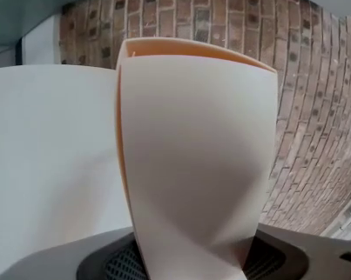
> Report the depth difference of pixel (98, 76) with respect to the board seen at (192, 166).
225 mm.
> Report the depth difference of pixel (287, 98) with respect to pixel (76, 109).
191 mm.
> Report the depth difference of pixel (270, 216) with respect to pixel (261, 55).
295 mm.
